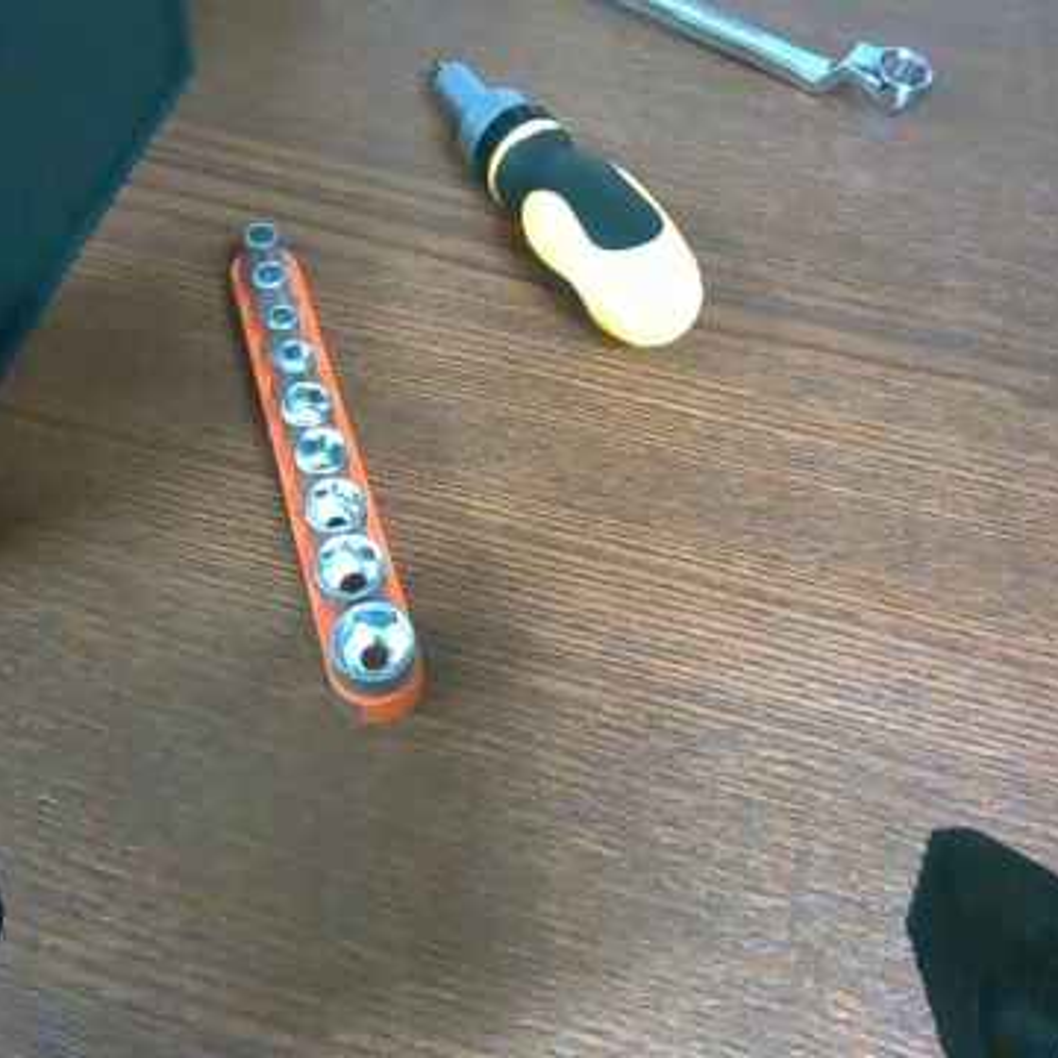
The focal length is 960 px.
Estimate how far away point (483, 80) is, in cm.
26.7
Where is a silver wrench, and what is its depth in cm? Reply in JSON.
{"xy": [883, 69], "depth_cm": 28.8}
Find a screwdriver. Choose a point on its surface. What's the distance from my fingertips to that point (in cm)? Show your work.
Where the fingertips would meet: pixel (450, 875), depth ≈ 9.5 cm
Screwdriver: pixel (601, 233), depth ≈ 21.7 cm
Ahead = object depth - fingertip depth = 21.7 - 9.5 = 12.2 cm
Right of the fingertips ≈ 3.4 cm
Down from the fingertips ≈ -10.1 cm
Distance = sqrt(ahead^2 + right^2 + down^2) = sqrt(12.2^2 + 3.4^2 + (-10.1)^2) = 16.2 cm
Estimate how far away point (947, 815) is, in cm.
18.4
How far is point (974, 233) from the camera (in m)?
0.264
